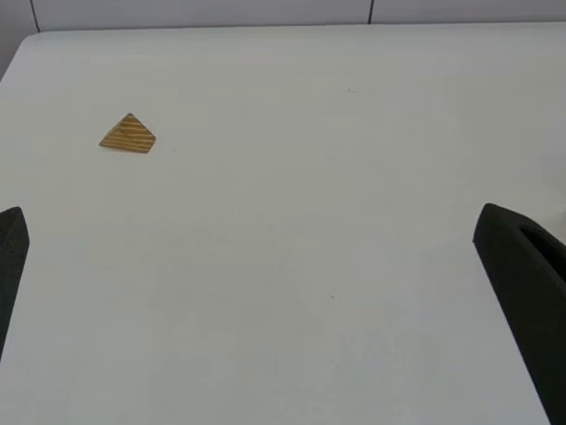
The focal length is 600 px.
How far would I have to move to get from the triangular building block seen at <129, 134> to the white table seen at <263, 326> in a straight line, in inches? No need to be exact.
~10 in
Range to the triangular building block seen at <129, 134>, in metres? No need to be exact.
Looks like 0.55 m.
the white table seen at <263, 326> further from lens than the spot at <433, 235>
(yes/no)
No.
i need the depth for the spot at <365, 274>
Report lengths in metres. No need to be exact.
0.44 m or so.
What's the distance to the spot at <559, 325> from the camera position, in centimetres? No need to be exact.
Roughly 10 cm.
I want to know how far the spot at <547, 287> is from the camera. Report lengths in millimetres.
103 mm from the camera.
